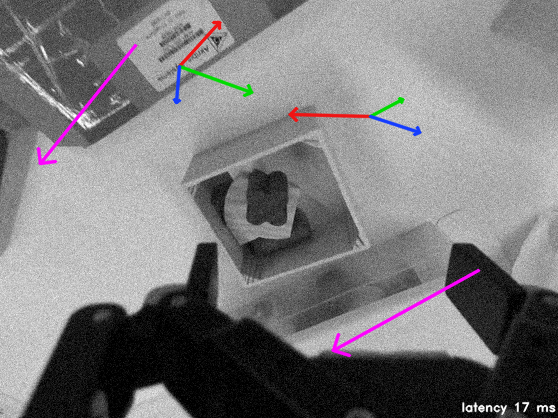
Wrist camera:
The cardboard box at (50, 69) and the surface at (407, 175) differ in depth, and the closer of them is the cardboard box at (50, 69).
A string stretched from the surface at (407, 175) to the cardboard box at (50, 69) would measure 334 millimeters.
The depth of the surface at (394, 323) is 387 millimeters.
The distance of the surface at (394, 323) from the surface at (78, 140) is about 318 millimeters.
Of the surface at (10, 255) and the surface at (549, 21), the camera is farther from the surface at (10, 255).
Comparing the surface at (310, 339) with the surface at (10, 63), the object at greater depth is the surface at (310, 339).
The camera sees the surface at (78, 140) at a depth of 352 millimeters.
